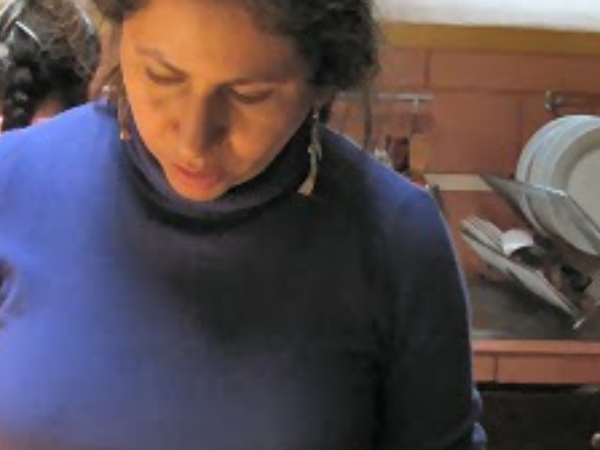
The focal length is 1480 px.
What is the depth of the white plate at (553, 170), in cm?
284.4
